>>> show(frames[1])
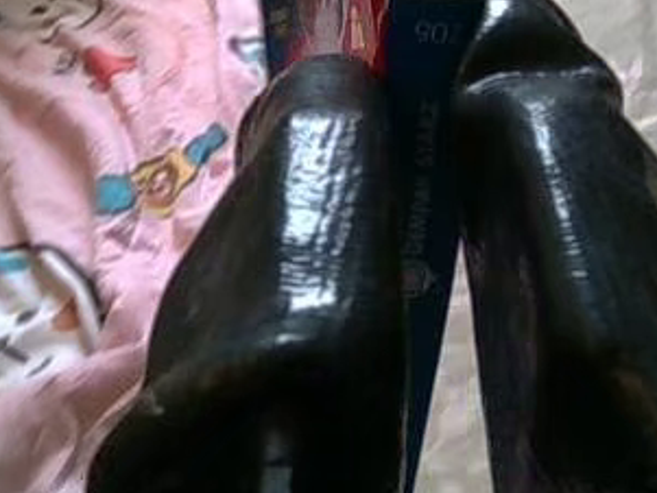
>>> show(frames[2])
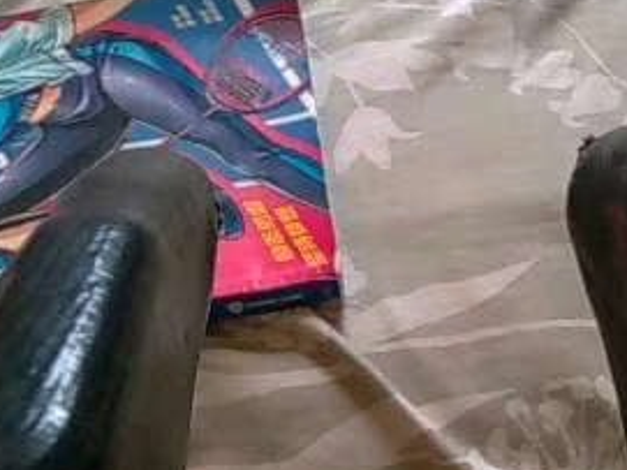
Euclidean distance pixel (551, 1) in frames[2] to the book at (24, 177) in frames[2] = 22 cm.
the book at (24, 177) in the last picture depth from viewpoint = 34 cm.
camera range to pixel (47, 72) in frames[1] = 87 cm.
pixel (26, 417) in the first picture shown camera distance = 52 cm.
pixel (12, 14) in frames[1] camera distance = 99 cm.
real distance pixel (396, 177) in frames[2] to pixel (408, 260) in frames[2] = 4 cm.
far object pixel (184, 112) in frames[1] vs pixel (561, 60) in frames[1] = Pixel (184, 112) in frames[1].
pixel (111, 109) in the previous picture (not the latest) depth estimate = 80 cm.
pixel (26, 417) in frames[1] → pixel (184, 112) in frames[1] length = 33 cm.
